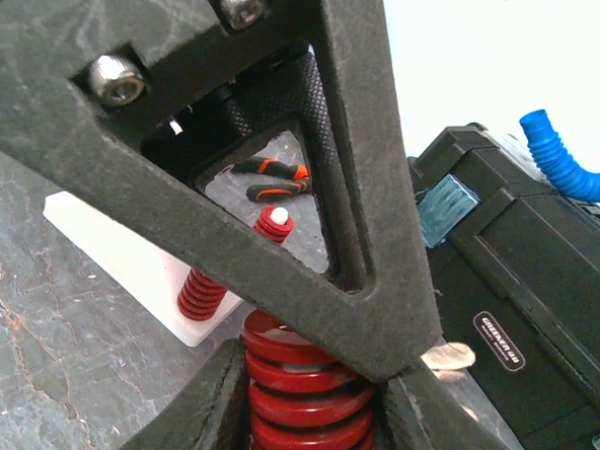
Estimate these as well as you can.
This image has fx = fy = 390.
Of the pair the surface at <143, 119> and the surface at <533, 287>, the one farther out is the surface at <533, 287>.
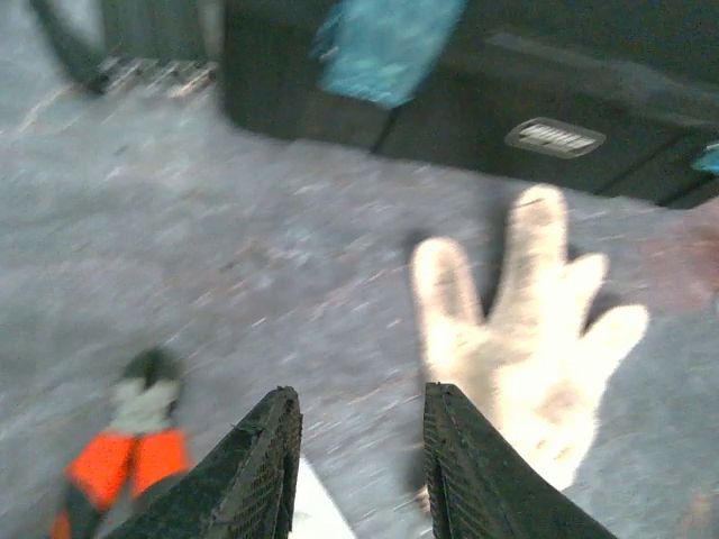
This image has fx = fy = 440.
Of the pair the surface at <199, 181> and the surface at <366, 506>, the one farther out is the surface at <199, 181>.
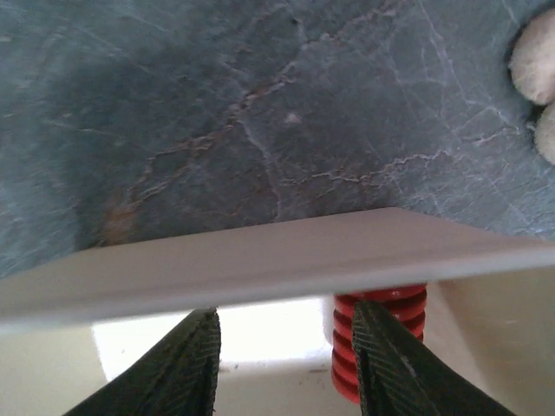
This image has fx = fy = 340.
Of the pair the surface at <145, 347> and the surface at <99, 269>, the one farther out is the surface at <145, 347>.
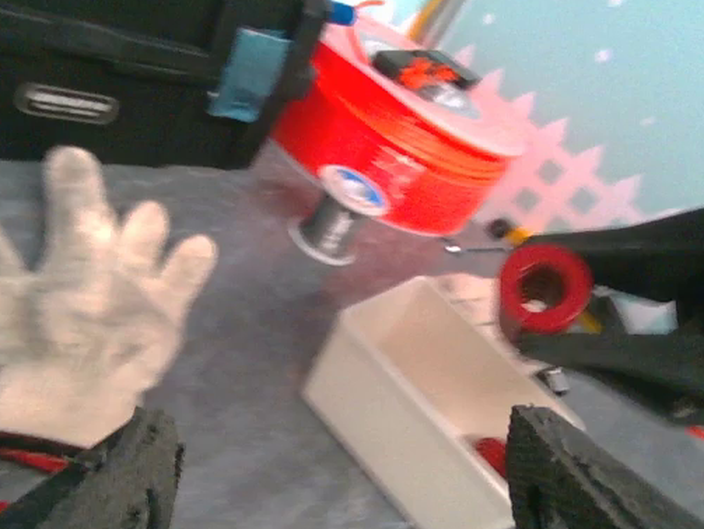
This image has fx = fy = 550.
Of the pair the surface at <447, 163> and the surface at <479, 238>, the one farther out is the surface at <479, 238>.
